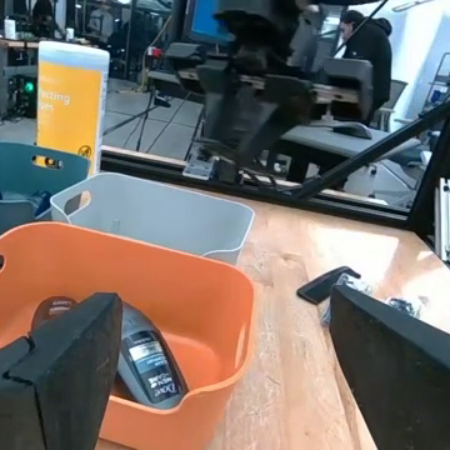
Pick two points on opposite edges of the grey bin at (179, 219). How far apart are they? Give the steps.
Real span ~ 20.6 cm
Edge pixels: (63, 191), (247, 236)
Span in pixels = sqrt((247 - 63)**2 + (236 - 191)**2) = 189 px
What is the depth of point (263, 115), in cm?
32.4
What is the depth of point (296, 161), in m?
1.20
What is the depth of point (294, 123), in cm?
33.3
